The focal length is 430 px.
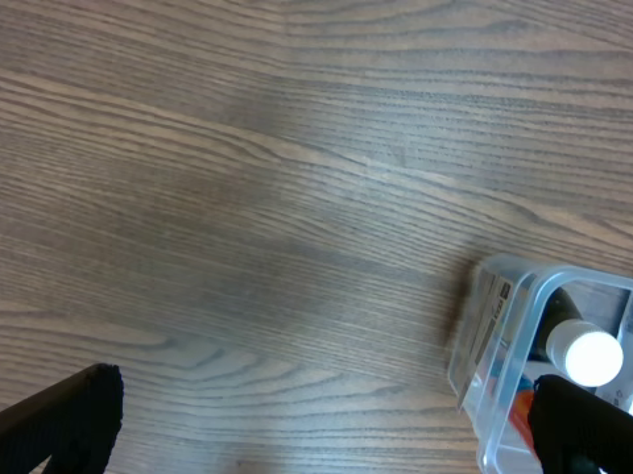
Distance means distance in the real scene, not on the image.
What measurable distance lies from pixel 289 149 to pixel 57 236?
176mm

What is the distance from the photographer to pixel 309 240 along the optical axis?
313mm

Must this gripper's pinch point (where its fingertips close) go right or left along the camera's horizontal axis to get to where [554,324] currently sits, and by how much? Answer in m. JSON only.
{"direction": "right", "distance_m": 0.129}

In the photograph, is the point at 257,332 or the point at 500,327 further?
the point at 257,332

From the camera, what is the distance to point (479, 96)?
302mm

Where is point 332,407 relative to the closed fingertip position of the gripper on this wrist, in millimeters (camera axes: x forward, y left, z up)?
(238, -12, -99)

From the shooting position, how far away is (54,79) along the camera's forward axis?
0.955 feet

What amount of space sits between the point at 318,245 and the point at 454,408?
0.562ft

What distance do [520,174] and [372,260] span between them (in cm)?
12.5

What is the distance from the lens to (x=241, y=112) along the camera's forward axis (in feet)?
0.978

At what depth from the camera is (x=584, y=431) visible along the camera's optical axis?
7.5cm

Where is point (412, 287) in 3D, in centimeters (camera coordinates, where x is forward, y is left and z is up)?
(32.1, -7.2, -3.8)

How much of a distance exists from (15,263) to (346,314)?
9.51 inches

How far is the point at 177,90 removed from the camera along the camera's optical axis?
0.295 meters

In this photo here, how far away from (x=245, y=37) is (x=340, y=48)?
65 millimetres

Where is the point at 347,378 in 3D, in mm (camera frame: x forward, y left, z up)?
(330, -24, -109)

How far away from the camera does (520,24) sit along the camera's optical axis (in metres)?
0.295

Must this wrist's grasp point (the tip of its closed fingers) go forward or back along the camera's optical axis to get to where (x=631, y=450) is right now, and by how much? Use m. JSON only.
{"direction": "back", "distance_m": 0.031}

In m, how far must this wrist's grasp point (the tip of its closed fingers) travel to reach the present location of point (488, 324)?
0.203

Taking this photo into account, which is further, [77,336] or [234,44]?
[77,336]

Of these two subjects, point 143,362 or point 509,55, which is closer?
point 509,55

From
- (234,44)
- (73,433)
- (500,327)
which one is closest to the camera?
(73,433)

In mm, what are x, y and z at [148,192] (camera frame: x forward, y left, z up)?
(304, 118, 31)

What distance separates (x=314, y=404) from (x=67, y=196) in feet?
0.777

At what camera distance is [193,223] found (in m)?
0.308

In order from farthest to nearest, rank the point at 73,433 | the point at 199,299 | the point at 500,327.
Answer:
the point at 199,299 > the point at 500,327 > the point at 73,433

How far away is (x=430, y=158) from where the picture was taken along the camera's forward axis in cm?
30.7
